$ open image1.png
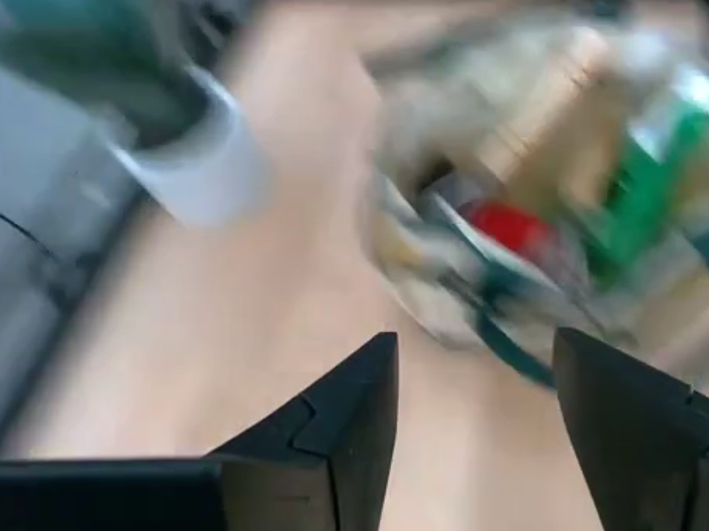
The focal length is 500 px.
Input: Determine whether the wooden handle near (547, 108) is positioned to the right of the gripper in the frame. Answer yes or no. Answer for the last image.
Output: yes
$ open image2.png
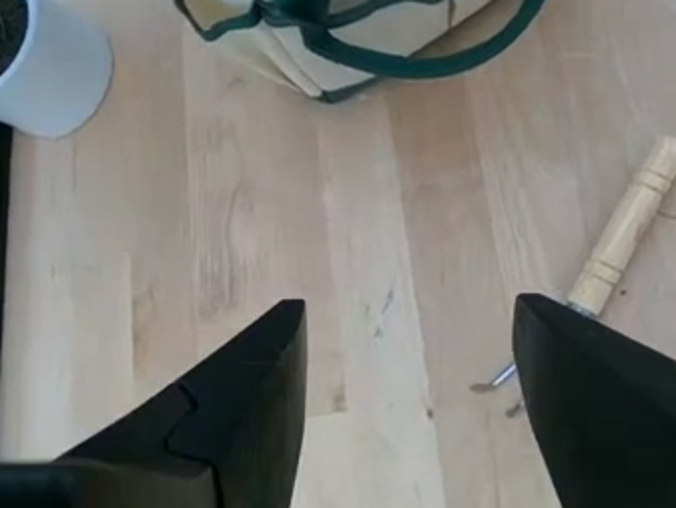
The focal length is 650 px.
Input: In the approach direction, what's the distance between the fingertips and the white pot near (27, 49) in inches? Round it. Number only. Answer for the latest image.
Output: 13
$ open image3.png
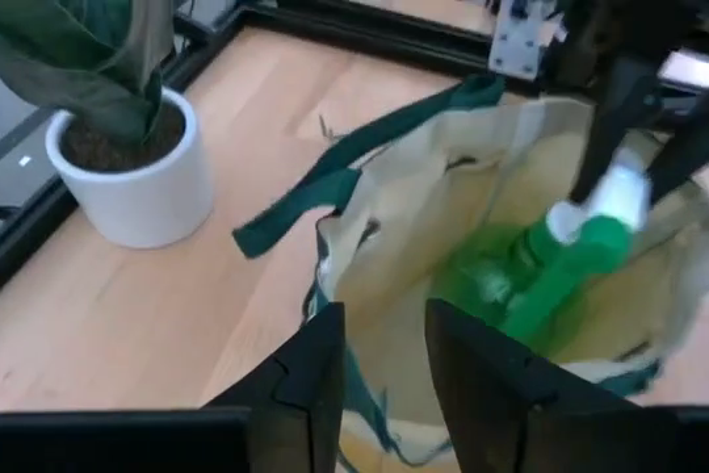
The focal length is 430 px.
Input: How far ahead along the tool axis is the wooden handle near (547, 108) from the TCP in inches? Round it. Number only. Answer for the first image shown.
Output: 7
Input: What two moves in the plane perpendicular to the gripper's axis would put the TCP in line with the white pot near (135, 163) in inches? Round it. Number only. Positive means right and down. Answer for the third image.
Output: [-6, 0]
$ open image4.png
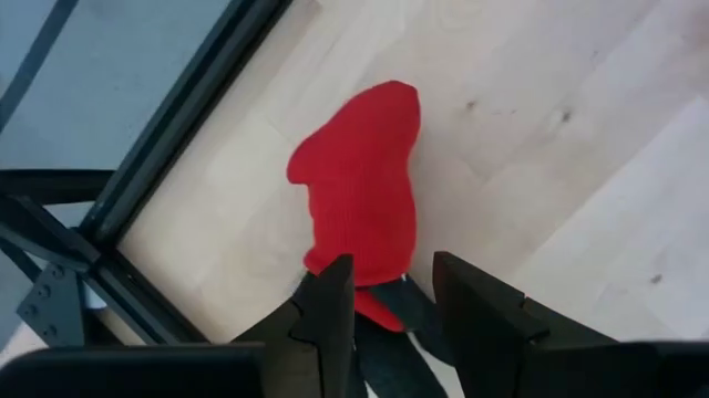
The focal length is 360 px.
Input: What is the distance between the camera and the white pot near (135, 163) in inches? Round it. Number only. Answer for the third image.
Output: 11
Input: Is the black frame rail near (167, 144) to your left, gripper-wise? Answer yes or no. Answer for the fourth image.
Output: yes
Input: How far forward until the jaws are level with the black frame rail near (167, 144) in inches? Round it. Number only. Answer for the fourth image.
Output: 5
